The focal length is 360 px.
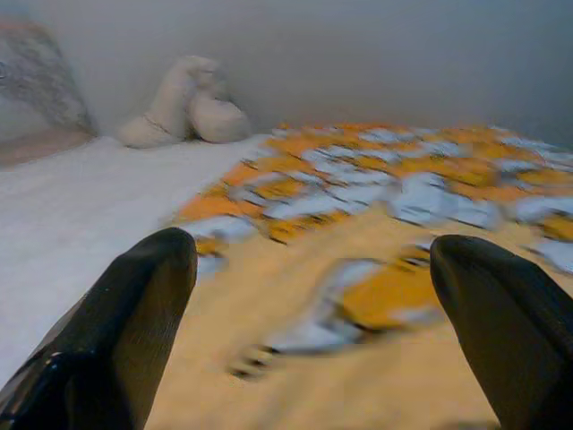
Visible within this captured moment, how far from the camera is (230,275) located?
41.2cm

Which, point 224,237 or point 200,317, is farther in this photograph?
point 224,237

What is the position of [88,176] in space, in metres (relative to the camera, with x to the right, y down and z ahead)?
(-0.519, -0.095, 0.950)

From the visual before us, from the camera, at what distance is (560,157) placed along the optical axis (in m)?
0.812

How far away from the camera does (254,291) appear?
1.246 feet

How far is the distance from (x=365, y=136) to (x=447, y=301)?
3.570ft

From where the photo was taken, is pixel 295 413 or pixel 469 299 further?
pixel 295 413

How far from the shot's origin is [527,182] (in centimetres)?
65.3

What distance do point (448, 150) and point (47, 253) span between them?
0.892m

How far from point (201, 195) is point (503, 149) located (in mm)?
727

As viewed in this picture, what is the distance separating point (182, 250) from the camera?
0.093m

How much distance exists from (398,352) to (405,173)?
1.737 feet

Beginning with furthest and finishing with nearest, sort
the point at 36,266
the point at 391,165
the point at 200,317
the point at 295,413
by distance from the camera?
the point at 391,165 > the point at 36,266 > the point at 200,317 > the point at 295,413

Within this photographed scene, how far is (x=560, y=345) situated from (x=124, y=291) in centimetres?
7.6

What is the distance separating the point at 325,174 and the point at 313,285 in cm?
44.2

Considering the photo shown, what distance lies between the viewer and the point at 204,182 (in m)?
0.809

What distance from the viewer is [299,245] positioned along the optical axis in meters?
0.478

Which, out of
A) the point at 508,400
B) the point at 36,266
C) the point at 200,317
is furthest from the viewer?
the point at 36,266

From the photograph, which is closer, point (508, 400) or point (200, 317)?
point (508, 400)

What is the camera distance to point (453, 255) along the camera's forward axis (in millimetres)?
91

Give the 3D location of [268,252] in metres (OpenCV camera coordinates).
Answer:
(-0.024, 0.050, 0.464)

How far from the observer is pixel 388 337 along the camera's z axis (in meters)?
0.307

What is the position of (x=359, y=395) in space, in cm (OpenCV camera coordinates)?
(5.2, 13.2, 26.3)
